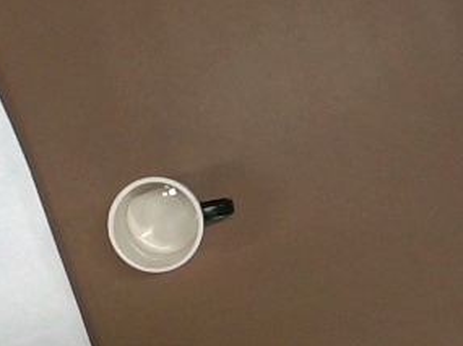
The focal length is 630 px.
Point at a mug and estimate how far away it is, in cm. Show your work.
Pixel: (155, 220)
Edges: (111, 208), (200, 240)
Size in the image = sqrt((200 - 111)**2 + (240 - 208)**2) = 95 px
Physical size ~ 10.2 cm
Depth = focal length * physical size / size in the image = 630 * 10.2 / 95 = 67.6 cm
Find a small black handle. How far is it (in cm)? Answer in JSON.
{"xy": [216, 210], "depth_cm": 69.3}
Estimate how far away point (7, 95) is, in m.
0.722
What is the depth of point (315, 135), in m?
0.704
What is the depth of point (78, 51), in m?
0.717
